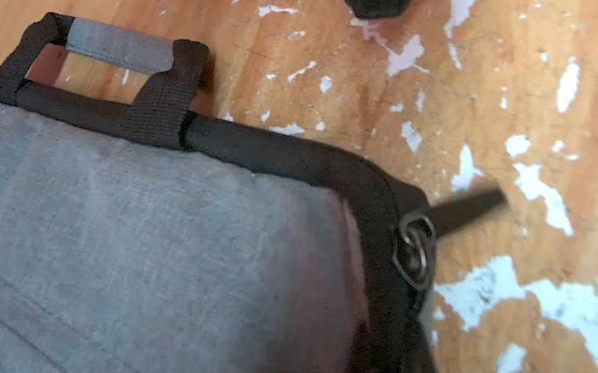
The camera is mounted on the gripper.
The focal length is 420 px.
Q: Is pixel column 568, row 57 nearer than 0.3 meters to the camera or not? Answer in JSON.
A: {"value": true}
Q: From the viewpoint of this shot, is pixel column 352, row 85 under 0.08 meters away? Answer in JSON.
A: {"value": false}
Q: What's the z-distance of pixel column 94, row 102 from the camera, in meters? Answer in JSON.
A: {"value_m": 0.227}
Q: distance from camera to pixel column 395, row 95, in meters? Answer in JSON.
A: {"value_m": 0.149}
